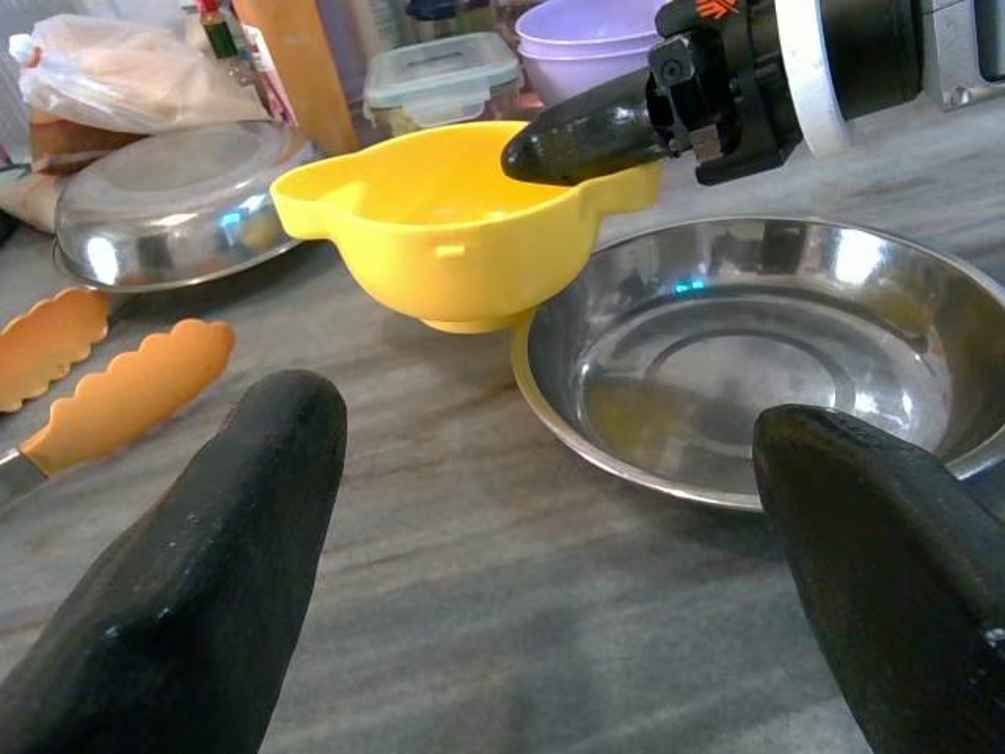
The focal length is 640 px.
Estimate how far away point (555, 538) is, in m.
0.20
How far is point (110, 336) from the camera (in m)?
0.35
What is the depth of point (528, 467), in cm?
21.8
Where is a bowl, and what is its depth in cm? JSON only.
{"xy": [459, 244], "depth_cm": 20.2}
